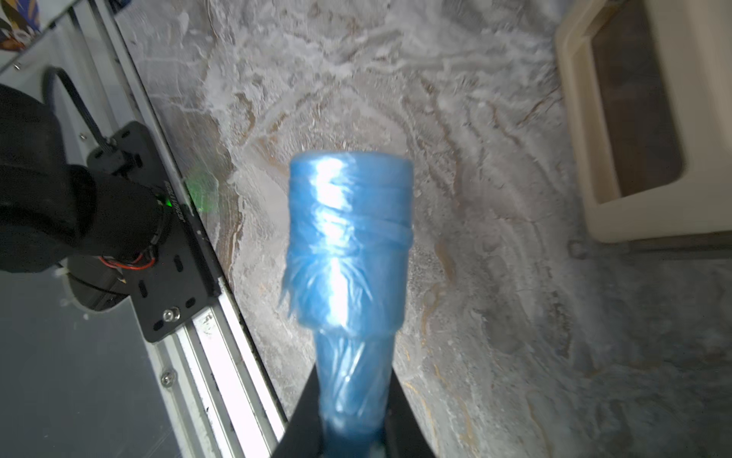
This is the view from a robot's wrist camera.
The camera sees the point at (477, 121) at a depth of 20.7 centimeters.
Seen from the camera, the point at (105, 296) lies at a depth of 23.7 centimeters.
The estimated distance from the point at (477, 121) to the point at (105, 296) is 36.0 centimeters.
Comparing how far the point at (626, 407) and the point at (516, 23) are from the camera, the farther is the point at (516, 23).
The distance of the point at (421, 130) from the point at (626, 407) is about 22.4 centimeters.
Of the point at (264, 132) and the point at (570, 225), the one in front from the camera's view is the point at (570, 225).
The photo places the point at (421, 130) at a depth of 21.4 centimeters.
